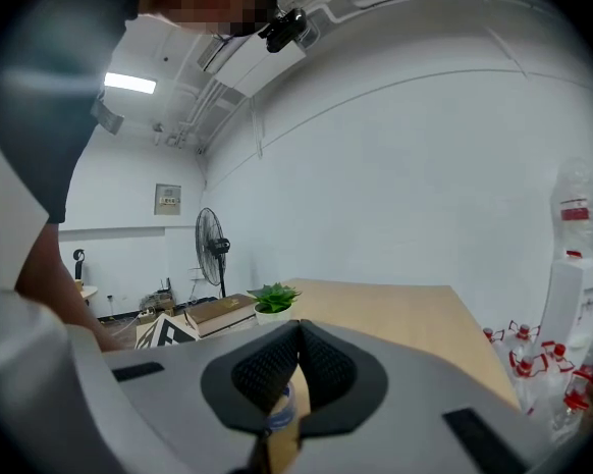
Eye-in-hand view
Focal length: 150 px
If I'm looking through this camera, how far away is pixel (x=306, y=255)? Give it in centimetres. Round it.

129 centimetres

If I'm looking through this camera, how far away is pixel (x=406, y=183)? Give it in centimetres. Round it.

79 centimetres

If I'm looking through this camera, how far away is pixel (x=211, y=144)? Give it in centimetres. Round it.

251 centimetres

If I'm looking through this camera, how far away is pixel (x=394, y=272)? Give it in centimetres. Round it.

85 centimetres

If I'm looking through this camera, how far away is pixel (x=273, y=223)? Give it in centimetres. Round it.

153 centimetres

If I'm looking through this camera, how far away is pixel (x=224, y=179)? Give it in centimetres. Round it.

219 centimetres

